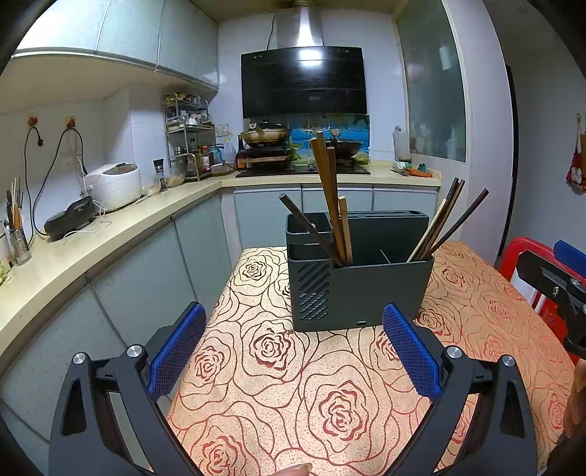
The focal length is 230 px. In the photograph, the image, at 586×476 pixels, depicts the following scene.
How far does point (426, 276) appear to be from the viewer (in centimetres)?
28.2

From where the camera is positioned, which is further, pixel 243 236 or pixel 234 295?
pixel 243 236

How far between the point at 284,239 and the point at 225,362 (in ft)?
3.234

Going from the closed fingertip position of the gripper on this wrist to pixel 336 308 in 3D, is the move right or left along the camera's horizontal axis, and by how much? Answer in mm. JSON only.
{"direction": "right", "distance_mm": 62}

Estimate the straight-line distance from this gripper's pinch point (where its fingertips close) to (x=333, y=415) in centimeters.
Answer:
17.8

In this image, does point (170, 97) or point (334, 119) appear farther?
point (334, 119)

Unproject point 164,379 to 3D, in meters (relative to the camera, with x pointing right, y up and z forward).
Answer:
(-0.047, -0.050, 0.062)

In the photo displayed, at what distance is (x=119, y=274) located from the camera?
0.488 m

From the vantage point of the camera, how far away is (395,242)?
308 millimetres

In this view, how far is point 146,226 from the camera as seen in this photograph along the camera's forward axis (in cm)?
59.9

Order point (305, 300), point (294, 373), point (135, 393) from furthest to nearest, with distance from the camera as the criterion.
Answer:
1. point (305, 300)
2. point (294, 373)
3. point (135, 393)

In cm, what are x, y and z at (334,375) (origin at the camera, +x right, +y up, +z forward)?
(5.3, -16.9, 24.8)

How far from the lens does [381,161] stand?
59.12 inches

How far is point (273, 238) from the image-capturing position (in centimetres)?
124.6

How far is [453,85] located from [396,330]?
119.1 centimetres

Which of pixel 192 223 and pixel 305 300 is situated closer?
pixel 305 300

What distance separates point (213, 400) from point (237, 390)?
3.5 centimetres

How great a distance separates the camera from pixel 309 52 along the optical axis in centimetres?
111.2

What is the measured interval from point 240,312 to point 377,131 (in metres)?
1.555

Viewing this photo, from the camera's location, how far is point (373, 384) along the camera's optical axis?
0.227m

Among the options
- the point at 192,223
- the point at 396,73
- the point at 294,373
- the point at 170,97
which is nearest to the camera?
the point at 294,373

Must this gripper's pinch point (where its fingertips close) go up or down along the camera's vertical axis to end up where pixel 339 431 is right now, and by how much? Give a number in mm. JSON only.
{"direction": "down", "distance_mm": 168}

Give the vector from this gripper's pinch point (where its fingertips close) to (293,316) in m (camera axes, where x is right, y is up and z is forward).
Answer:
(0.002, -0.073, 0.185)

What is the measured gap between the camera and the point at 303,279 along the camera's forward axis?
285mm

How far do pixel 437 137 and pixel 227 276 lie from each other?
1462 millimetres

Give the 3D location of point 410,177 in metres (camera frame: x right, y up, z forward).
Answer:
(0.614, 0.341, 1.028)

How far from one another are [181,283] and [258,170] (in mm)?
816
